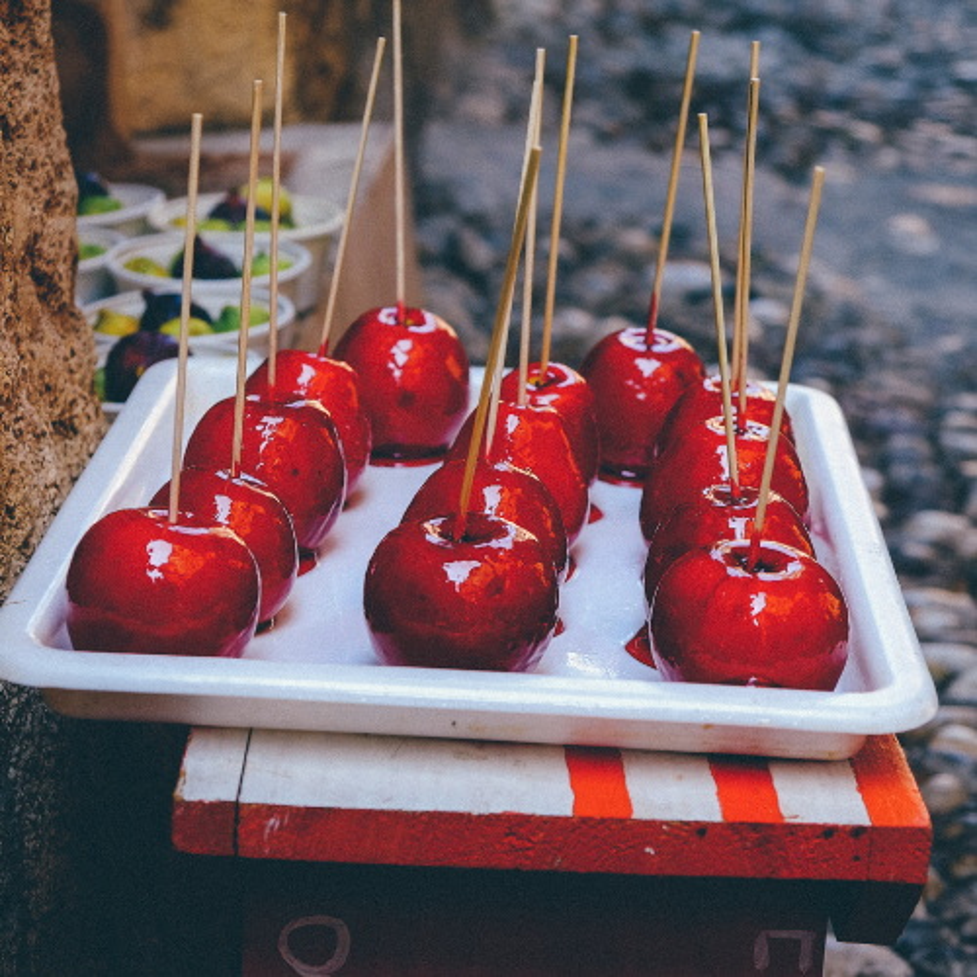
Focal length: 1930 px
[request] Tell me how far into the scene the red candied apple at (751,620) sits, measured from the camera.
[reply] About 70.7 centimeters.
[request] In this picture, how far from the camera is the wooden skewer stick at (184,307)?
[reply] Close to 71.3 centimeters.
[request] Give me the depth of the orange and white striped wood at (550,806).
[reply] I'd estimate 68.1 centimeters.
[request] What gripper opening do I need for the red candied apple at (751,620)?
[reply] That'd be about 7.2 centimeters.
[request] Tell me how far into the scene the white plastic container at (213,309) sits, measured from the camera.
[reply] It's roughly 127.7 centimeters from the lens.
